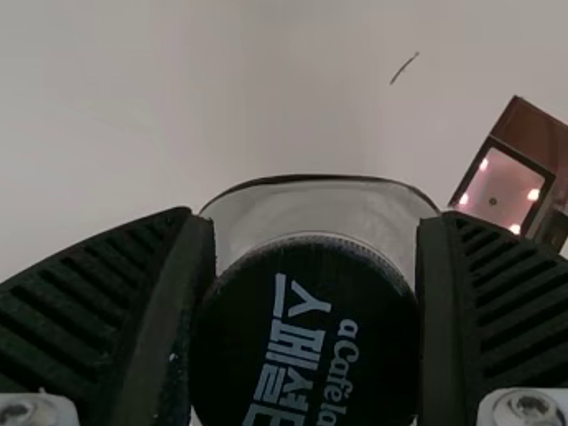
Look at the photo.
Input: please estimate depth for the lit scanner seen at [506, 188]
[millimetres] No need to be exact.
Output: 312 millimetres
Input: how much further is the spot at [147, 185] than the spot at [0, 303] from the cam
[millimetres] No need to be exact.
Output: 229 millimetres
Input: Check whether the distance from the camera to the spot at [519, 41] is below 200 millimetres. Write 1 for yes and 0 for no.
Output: 0
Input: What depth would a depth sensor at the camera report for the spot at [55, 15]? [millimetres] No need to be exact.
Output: 338 millimetres
